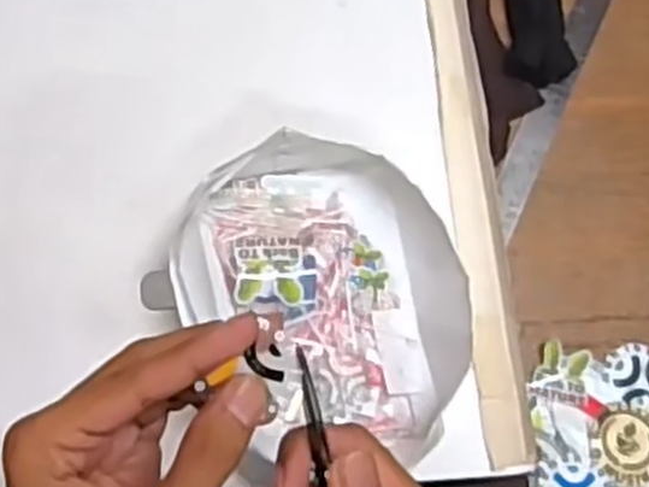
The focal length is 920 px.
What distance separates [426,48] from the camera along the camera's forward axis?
0.612 meters

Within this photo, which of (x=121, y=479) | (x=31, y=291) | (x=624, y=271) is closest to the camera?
(x=121, y=479)

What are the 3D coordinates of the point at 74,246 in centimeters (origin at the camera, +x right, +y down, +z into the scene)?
(-15.8, 0.2, 56.7)

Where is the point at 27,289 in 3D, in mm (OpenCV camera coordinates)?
(-185, 29, 560)

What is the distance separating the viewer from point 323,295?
563 mm

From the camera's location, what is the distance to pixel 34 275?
22.11 inches

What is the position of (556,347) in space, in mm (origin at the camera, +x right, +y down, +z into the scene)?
(174, 77, 744)

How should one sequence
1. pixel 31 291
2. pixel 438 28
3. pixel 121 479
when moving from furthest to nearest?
pixel 438 28
pixel 31 291
pixel 121 479

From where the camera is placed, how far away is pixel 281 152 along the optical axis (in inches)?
21.72

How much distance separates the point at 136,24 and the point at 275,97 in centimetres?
10.6

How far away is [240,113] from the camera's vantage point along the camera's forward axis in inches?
23.36

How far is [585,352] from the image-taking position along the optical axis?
0.751 m

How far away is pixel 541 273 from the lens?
76.5 centimetres

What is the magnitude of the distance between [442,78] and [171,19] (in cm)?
18.4

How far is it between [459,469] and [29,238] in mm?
291

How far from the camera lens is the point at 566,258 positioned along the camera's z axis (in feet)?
2.533

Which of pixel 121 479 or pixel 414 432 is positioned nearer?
pixel 121 479

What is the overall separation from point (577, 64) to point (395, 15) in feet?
0.777

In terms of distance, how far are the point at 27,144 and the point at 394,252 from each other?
244mm

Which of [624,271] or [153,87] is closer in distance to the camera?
[153,87]

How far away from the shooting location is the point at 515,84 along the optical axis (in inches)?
30.93

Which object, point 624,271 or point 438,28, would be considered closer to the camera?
point 438,28

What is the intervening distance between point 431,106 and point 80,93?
230 mm
